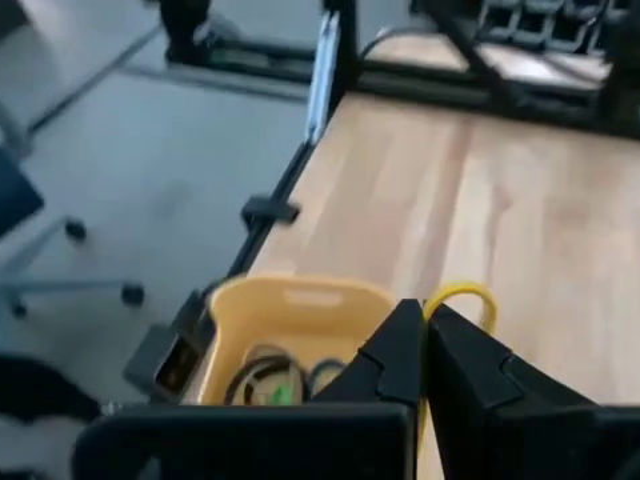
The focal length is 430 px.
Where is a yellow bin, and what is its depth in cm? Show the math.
Position in the image: (314, 315)
Edge pixels: (215, 345), (382, 290)
Size in pixels = sqrt((382 - 215)**2 + (345 - 290)**2) = 176 px
Real size ~ 13.1 cm
Depth = focal length * real size / size in pixels = 430 * 13.1 / 176 = 32.0 cm
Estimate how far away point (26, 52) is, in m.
2.131
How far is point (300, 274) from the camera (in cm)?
41.6
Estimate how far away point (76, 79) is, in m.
1.990
